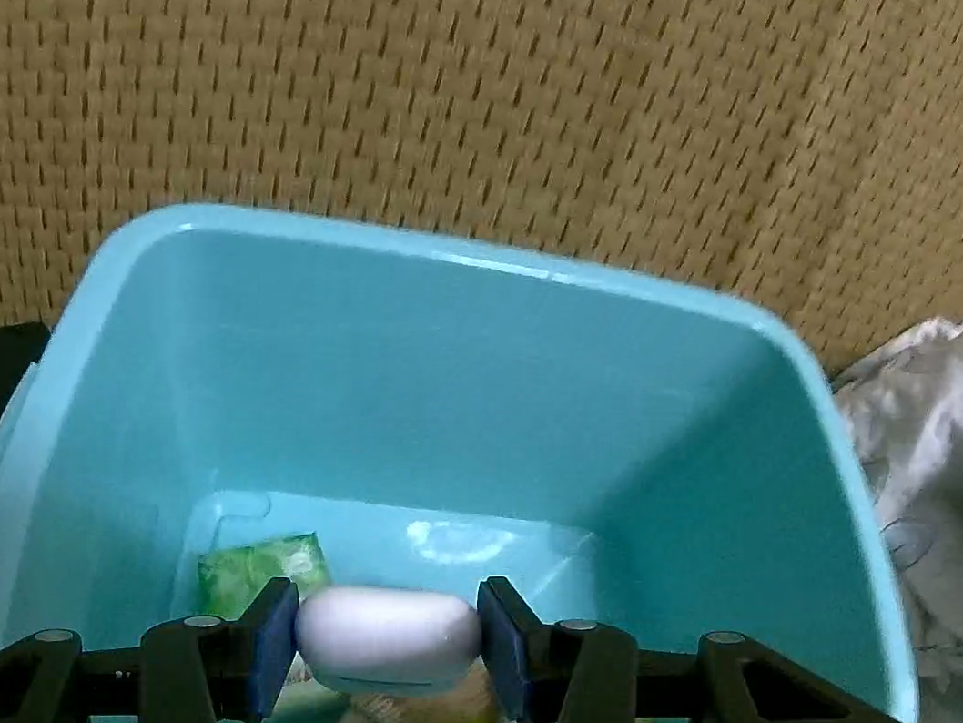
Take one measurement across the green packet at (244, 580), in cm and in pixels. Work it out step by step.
True size ≈ 5.5 cm
Edge pixels: (200, 590), (326, 563)
Apparent size = √((326 − 200)² + (590 − 563)²) = 129 px
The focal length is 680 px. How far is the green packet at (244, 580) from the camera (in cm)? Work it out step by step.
Depth = focal length × true size / apparent size = 680 × 5.5 / 129 = 29.0 cm
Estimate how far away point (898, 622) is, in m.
0.16
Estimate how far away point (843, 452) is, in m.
0.20
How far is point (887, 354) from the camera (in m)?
0.34
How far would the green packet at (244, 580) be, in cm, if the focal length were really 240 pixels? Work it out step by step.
Depth = focal length × true size / apparent size = 240 × 5.5 / 129 = 10.2 cm
